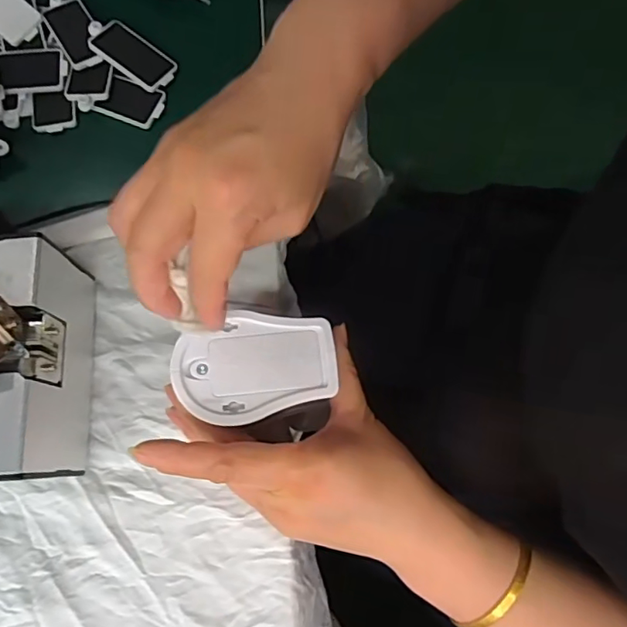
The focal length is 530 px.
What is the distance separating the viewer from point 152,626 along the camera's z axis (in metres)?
0.300

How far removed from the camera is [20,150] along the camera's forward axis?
380 millimetres

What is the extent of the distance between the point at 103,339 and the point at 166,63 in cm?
20.9

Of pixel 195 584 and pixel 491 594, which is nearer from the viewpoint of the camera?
pixel 491 594

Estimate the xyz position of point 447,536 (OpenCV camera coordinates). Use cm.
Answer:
(6.7, 11.2, 27.3)

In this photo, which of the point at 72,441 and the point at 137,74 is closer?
the point at 72,441

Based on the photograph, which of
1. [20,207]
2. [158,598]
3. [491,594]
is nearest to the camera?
[491,594]

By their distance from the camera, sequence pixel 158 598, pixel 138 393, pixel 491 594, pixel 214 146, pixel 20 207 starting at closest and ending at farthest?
1. pixel 214 146
2. pixel 491 594
3. pixel 158 598
4. pixel 138 393
5. pixel 20 207

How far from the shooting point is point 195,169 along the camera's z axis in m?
0.220

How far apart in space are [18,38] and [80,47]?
0.049 meters

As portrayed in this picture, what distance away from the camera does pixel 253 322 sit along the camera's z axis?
0.972 feet

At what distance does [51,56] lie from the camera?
37.9cm

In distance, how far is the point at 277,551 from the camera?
0.310 metres

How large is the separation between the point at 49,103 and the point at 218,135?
23.1 centimetres

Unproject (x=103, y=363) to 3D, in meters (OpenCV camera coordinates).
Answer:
(-0.136, 0.032, 0.338)

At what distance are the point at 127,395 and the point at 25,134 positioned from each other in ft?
0.691

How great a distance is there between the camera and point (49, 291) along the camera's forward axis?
331mm

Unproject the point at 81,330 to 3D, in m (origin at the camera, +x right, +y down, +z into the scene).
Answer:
(-0.150, 0.011, 0.338)

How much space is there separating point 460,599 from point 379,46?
278 millimetres

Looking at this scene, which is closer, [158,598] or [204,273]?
[204,273]

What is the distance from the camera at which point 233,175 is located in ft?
0.715

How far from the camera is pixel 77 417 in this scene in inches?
12.94

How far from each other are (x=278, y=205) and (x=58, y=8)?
298 millimetres
